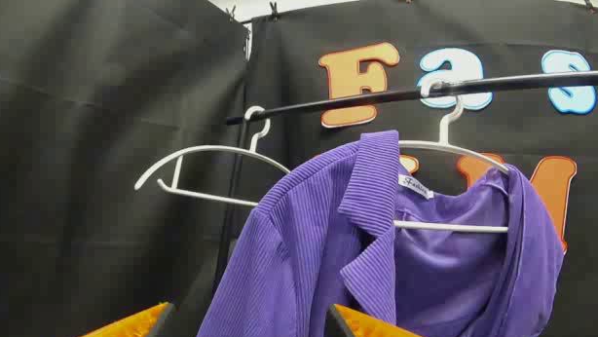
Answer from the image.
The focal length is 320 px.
Question: Let me know the depth of the small white label located at (414,186). I need it in millimetres. Leave out the unit.
Answer: 354

Question: is the glossy black metal rail located at (511,84) nearer to camera compared to point (39,76)
True or false?
Answer: True

Question: the depth at the hanging purple shirt located at (317,274)? I need it in millimetres. Leave out the unit.
Answer: 281

Question: Camera-to-point (379,40) range? I need it in millimetres. Leave out the unit.
Answer: 967

Question: How far does the camera sit from point (314,268)? I need it in millimetres. Leave out the unit.
Answer: 279

Question: Which is at a greater distance from the camera, point (34,40) or point (333,156)?
Answer: point (34,40)

Question: Please tell me whether point (205,219) or point (331,171) is farther from the camera.
Answer: point (205,219)

